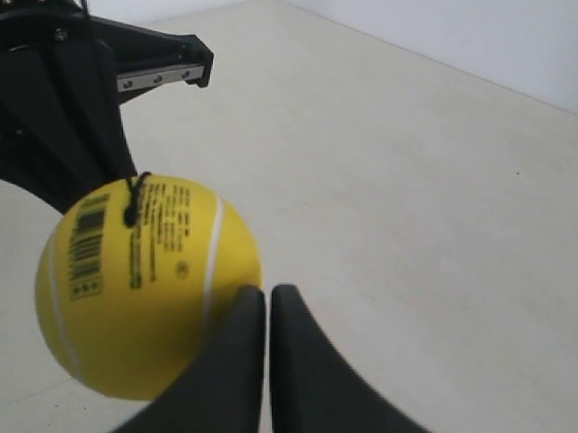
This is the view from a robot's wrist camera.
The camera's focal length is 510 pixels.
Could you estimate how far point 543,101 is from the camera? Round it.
~55 centimeters
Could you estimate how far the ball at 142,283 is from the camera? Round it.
~11 centimeters
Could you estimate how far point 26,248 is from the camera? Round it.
~38 centimeters
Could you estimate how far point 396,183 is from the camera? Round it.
~44 centimeters
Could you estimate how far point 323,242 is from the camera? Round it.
~38 centimeters
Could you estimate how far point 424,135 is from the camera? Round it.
~51 centimeters
